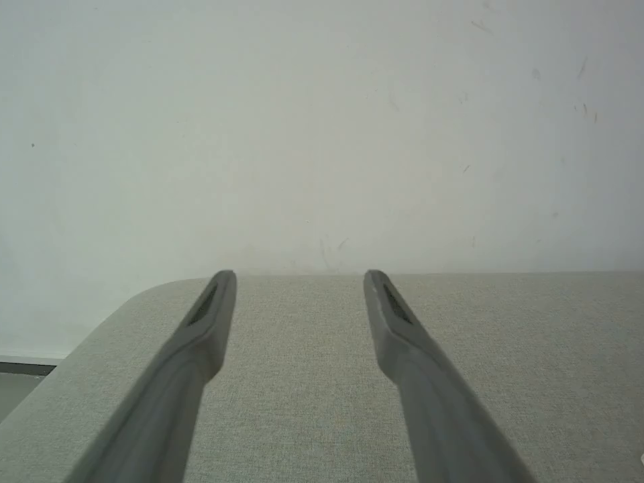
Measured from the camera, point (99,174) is 56.7 centimeters away.
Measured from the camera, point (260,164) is 54.8 centimeters away.
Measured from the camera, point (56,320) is 73.4 centimeters away.
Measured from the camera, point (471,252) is 60.6 centimeters away.
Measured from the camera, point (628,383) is 24.3 centimeters away.
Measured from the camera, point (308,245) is 62.0 centimeters away.
